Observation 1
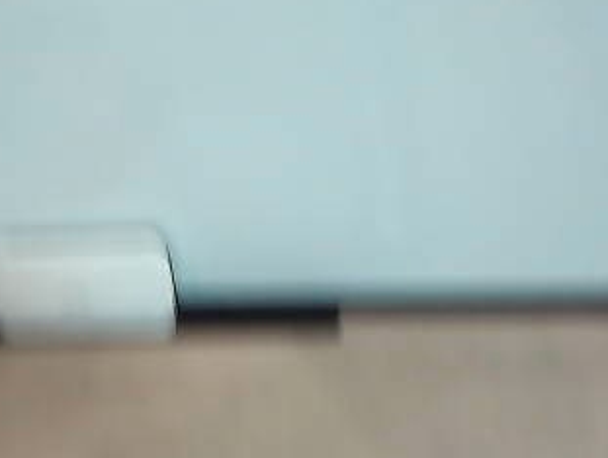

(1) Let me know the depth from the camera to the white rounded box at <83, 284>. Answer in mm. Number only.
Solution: 588
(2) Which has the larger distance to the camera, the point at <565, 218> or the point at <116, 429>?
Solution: point at <116, 429>
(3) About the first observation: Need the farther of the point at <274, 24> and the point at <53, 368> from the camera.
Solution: point at <53, 368>
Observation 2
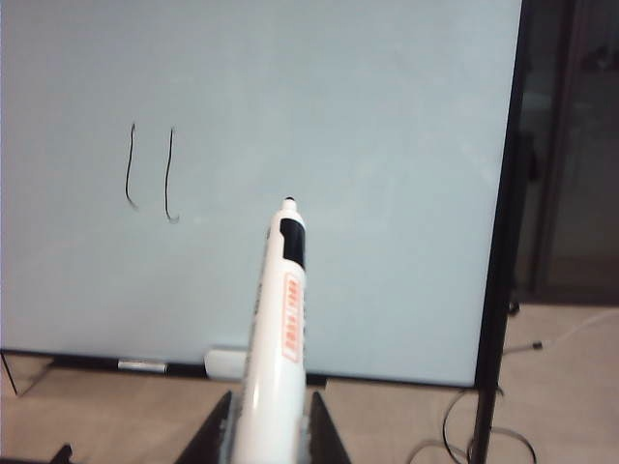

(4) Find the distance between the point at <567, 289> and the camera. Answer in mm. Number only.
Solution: 2242
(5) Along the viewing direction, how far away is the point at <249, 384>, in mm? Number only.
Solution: 99
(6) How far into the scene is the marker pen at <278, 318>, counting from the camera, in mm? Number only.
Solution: 118
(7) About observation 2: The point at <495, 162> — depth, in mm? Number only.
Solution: 664
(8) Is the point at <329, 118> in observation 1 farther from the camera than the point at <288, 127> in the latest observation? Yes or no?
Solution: no
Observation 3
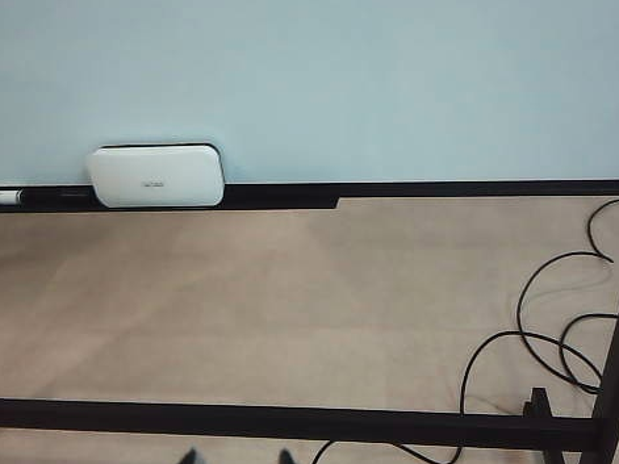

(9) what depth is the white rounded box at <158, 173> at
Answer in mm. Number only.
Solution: 561
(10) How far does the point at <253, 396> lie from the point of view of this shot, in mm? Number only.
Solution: 1250
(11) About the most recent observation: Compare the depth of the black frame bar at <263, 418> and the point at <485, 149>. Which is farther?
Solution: black frame bar at <263, 418>
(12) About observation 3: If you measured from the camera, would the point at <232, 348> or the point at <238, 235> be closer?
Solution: point at <232, 348>
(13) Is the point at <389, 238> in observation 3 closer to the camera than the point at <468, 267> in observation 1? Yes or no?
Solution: no
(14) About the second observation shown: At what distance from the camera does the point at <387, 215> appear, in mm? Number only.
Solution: 723
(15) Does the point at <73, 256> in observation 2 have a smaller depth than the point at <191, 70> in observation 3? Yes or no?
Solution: no
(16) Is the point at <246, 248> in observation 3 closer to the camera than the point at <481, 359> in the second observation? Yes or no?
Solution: no
